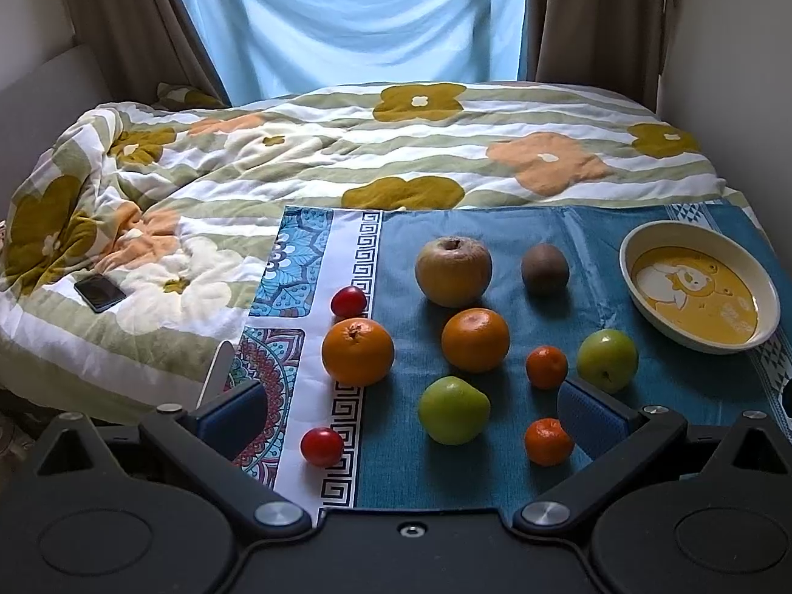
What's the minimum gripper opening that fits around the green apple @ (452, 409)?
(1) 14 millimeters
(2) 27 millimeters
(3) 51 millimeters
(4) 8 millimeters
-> 3
